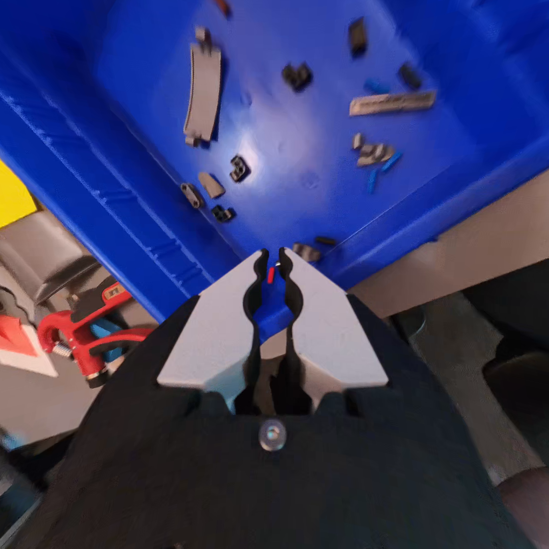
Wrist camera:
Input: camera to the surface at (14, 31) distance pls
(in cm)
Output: 16.1 cm
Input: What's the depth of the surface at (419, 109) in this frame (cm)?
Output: 14.6 cm
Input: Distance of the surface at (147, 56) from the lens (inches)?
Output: 7.0 in
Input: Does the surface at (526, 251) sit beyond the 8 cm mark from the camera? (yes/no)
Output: yes
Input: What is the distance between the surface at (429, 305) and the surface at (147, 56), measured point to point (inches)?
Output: 44.1 in
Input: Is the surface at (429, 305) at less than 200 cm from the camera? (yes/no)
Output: yes
